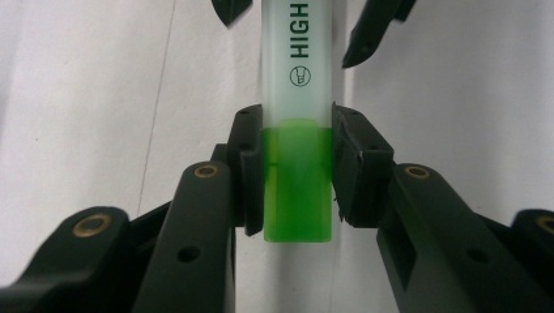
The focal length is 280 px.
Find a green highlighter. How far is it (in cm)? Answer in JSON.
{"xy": [298, 118], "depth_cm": 9.0}
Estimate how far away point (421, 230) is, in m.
0.063
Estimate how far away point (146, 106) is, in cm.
14.0
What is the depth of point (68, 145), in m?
0.142
